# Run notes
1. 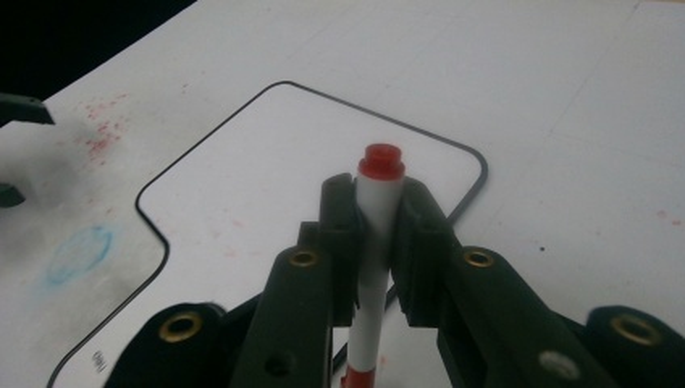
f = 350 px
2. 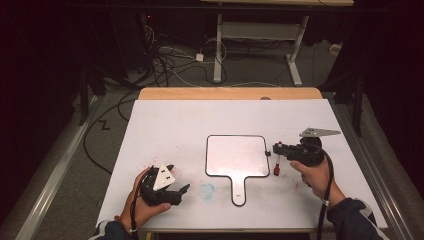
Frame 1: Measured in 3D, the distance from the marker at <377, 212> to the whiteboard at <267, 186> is 6.1 inches.
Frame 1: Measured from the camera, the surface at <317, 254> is 2.9 inches away.
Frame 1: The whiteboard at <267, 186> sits 9.2 inches from the camera.
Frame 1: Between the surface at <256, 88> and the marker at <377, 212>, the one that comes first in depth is the marker at <377, 212>.
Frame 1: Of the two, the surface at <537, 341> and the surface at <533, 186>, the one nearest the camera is the surface at <537, 341>.
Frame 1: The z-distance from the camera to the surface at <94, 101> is 15.5 inches.
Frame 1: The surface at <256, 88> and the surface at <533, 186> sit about 9.6 inches from each other.
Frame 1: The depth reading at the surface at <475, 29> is 11.4 inches.
